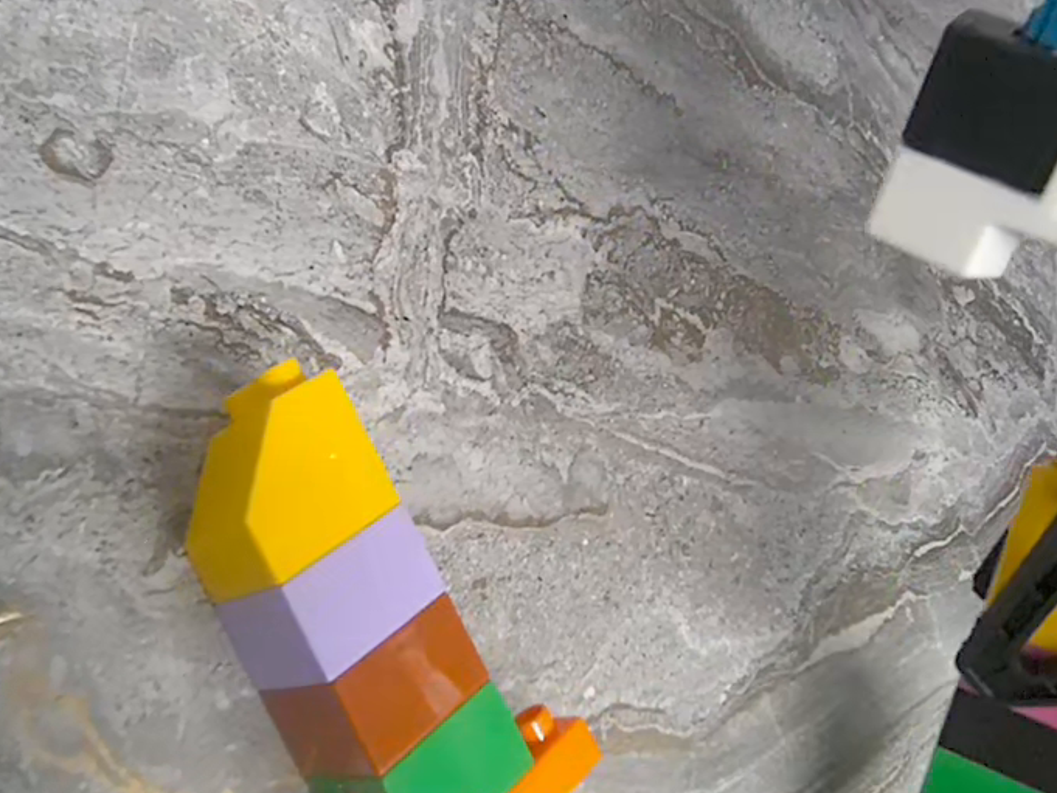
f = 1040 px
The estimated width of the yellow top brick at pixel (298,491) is 0.038 m.
